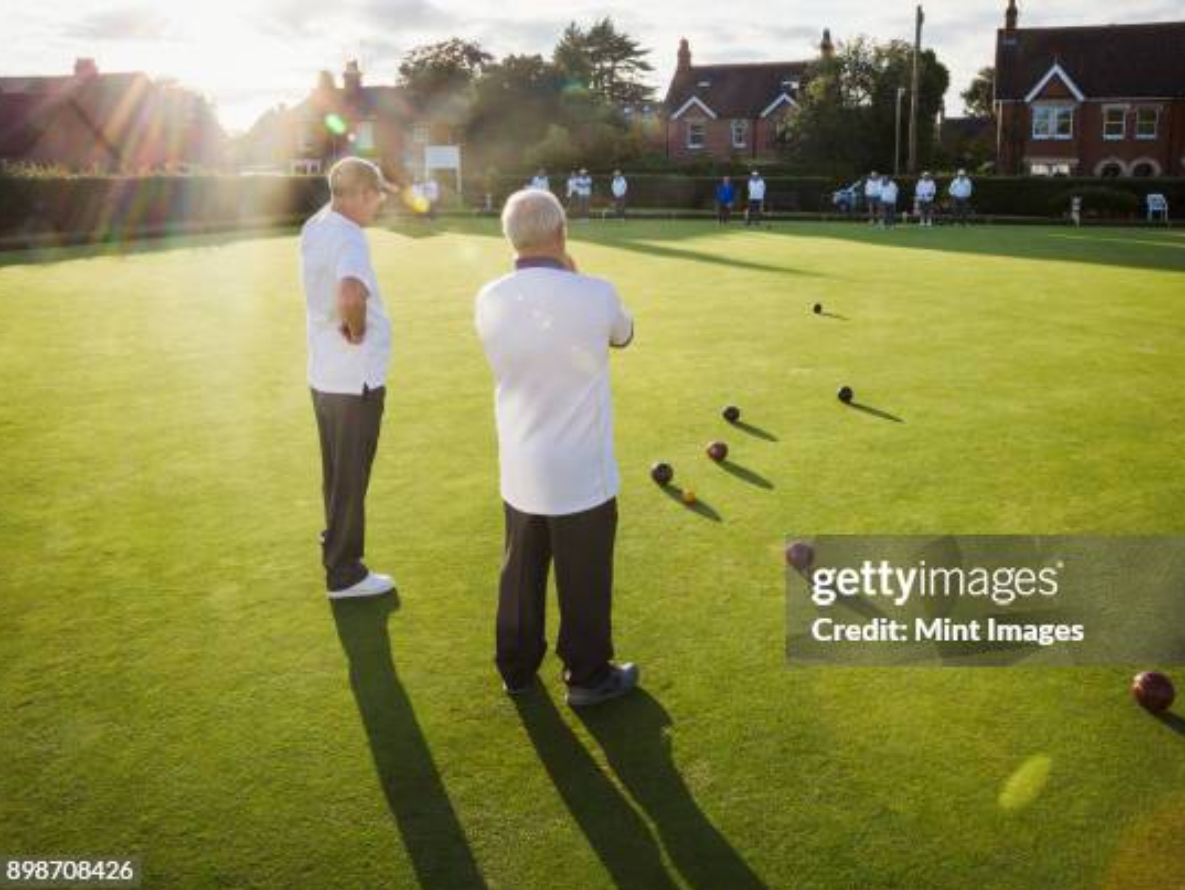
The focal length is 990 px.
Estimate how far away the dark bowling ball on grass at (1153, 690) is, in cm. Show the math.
Endpoints: (1156, 670), (1156, 715)
Physical size ≈ 18.8 cm
Size in the image = 715 − 670 = 45 px
Depth = focal length × physical size / size in the image = 990 × 18.8 / 45 = 413.6 cm
